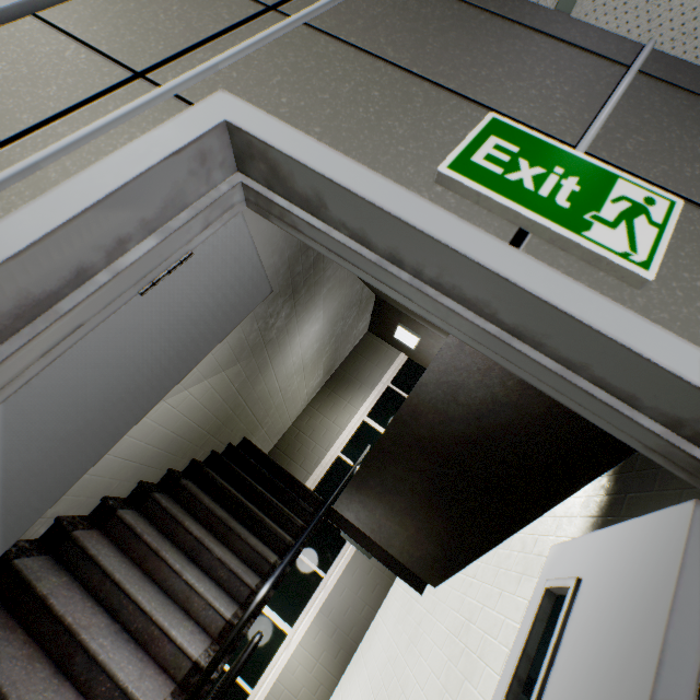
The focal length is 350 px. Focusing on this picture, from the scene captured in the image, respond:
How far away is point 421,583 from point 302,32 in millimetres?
5207

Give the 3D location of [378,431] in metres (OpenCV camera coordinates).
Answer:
(0.58, 1.62, 6.96)

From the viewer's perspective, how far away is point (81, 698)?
5.97 ft

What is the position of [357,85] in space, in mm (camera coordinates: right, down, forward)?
(19, -702, 931)

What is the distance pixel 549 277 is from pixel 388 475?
338 centimetres

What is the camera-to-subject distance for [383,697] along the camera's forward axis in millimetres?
3596

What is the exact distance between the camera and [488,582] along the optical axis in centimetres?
313

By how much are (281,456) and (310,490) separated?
80.9 inches

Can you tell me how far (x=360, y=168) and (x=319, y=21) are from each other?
70cm

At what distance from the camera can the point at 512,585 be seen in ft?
9.12

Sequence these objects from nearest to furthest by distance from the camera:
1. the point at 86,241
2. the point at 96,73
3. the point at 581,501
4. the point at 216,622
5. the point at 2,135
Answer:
the point at 86,241, the point at 2,135, the point at 96,73, the point at 216,622, the point at 581,501

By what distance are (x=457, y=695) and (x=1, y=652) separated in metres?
2.84

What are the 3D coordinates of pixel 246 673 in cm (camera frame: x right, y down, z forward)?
(-155, 485, 525)

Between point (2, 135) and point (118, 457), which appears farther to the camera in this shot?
point (118, 457)

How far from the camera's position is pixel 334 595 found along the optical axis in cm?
559

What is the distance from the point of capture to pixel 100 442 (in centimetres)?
100

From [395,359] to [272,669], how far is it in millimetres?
5508

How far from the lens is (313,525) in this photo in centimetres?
263

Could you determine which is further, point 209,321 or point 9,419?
point 209,321

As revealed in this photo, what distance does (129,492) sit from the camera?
3.05 meters

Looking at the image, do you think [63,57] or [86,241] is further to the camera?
[63,57]

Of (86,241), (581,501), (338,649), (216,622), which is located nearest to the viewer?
(86,241)

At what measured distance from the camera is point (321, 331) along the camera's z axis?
16.4ft
